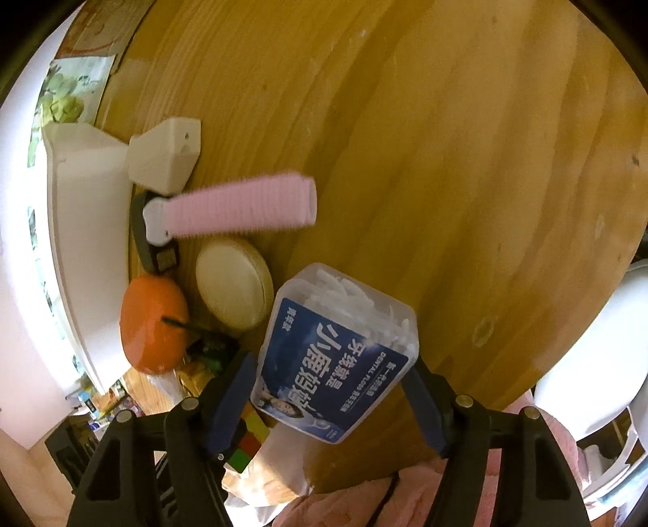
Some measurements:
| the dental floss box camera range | 0.094 m |
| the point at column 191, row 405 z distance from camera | 0.070 m |
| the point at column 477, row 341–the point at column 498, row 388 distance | 0.039 m |
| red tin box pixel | Red tin box not visible |
